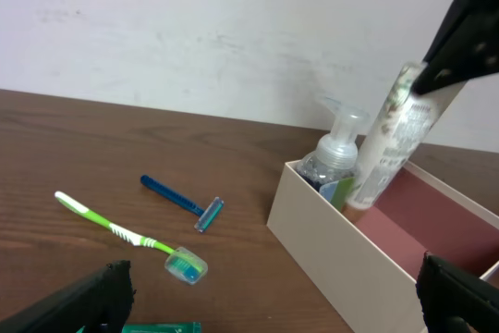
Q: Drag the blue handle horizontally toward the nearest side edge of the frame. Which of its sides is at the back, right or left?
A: right
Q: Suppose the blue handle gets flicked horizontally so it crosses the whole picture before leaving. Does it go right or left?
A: right
